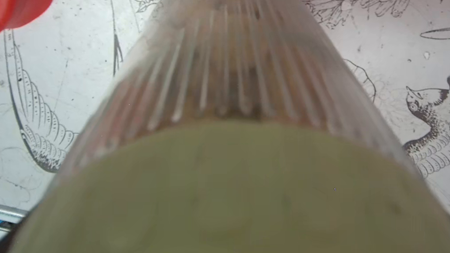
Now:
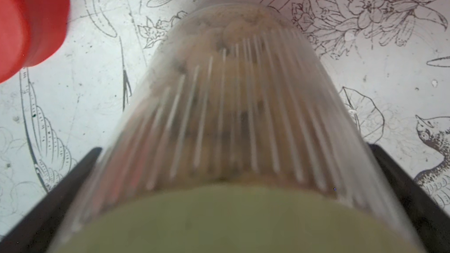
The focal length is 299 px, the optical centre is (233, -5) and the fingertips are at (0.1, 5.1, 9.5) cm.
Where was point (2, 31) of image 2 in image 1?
out of view
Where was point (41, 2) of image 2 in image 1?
out of view
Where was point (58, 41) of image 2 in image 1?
[46, 2]
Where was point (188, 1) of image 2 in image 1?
out of view
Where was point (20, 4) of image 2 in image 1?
out of view
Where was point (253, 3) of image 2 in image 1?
out of view
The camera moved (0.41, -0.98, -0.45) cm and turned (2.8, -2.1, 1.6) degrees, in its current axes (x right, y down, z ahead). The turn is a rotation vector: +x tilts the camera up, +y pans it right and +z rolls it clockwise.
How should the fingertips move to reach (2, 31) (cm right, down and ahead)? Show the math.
In image 1: out of view, so can't triangulate
Estimated depth: about 13.5 cm
Right of the camera = (x - centre x) * depth / focal length = (2 - 233) * 13.5 / 299 = -10.4 cm
Down from the camera = (y - centre y) * depth / focal length = (31 - (-5)) * 13.5 / 299 = 1.6 cm
From the fingertips = (right, down, depth) - fingertips = (-10.4, 1.6, 13.5) - (0.1, 5.1, 9.5) = (-10.5, -3.5, 4.0) cm
Between the fingers? no
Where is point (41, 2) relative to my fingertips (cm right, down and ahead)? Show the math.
In image 1: out of view, so can't triangulate
Estimated depth: about 14.4 cm
Right of the camera = (x - centre x) * depth / focal length = (41 - 233) * 14.4 / 299 = -9.2 cm
Down from the camera = (y - centre y) * depth / focal length = (2 - (-5)) * 14.4 / 299 = 0.3 cm
From the fingertips = (right, down, depth) - fingertips = (-9.2, 0.3, 14.4) - (0.1, 5.1, 9.5) = (-9.3, -4.8, 4.9) cm
Between the fingers? no
